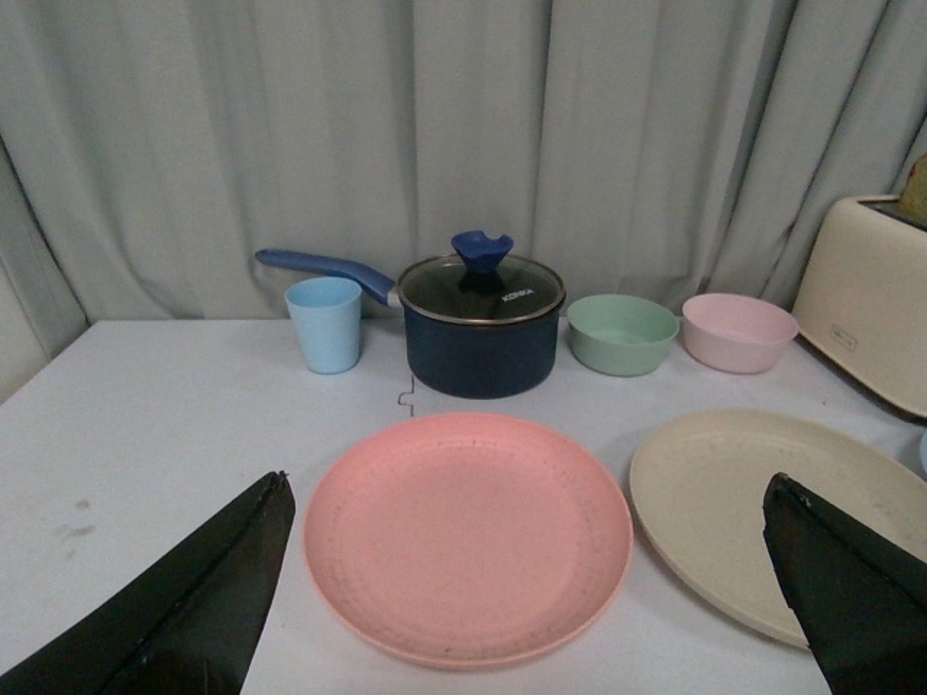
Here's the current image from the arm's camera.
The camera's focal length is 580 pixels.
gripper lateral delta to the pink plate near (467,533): 0.6 centimeters to the left
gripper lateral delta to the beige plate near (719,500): 18.9 centimeters to the right
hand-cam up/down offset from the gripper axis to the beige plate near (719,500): 24.9 centimeters down
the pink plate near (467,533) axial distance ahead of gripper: 22.4 centimeters
